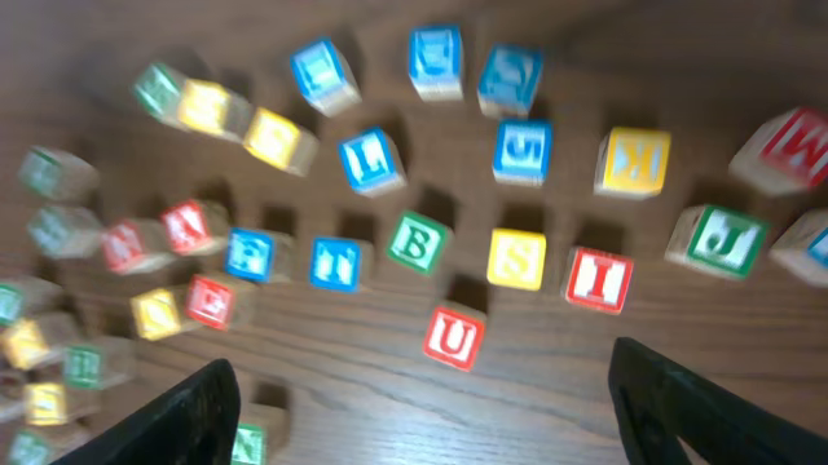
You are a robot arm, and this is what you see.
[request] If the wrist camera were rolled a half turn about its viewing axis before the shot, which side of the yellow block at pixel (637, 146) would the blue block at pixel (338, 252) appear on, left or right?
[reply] right
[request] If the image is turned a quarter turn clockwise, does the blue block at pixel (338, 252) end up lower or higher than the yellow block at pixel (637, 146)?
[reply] higher
